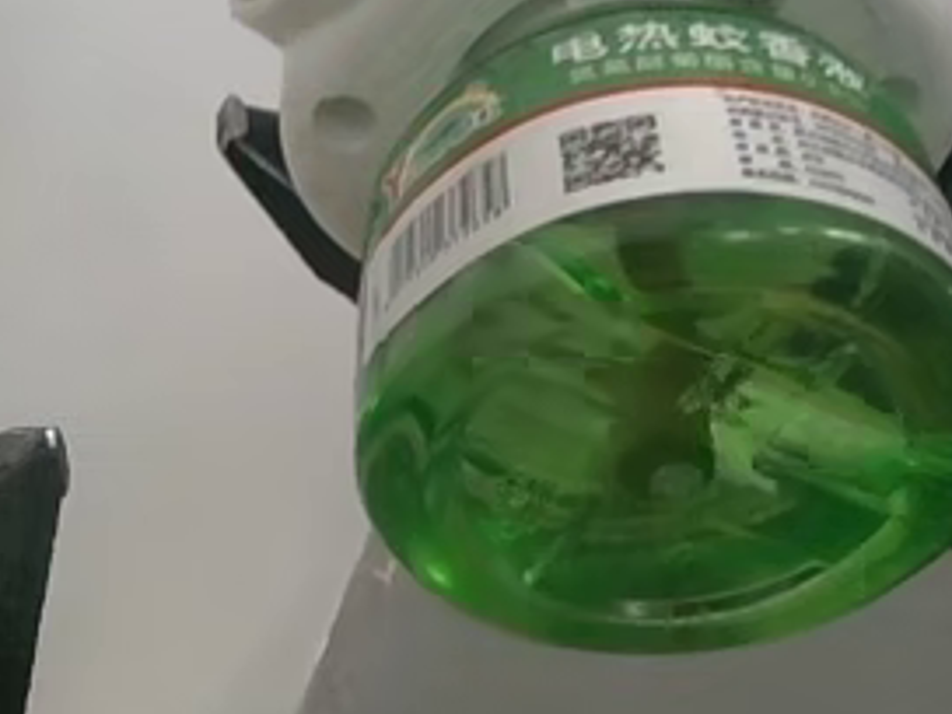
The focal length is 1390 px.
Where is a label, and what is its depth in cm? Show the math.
Location: (645, 103)
Endpoints: (380, 198), (919, 140)
Apparent size = sqrt((919 - 380)^2 + (198 - 140)^2) = 542 px
Physical size: about 3.9 cm
Depth = focal length * physical size / apparent size = 1390 * 3.9 / 542 = 10.0 cm
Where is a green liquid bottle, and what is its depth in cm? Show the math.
Location: (691, 393)
Endpoints: (686, 5), (686, 649)
Apparent size = 649 - 5 = 644 px
Physical size: about 4.8 cm
Depth = focal length * physical size / apparent size = 1390 * 4.8 / 644 = 10.4 cm
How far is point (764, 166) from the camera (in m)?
0.086
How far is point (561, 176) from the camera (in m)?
0.088
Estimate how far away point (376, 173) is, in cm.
12.0
